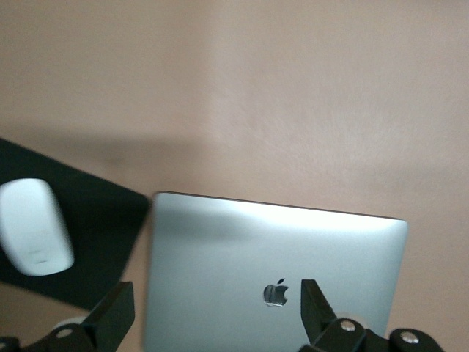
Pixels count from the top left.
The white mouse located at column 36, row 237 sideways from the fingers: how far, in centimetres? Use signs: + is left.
+20.7
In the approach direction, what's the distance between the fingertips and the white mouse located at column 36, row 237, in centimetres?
13.9
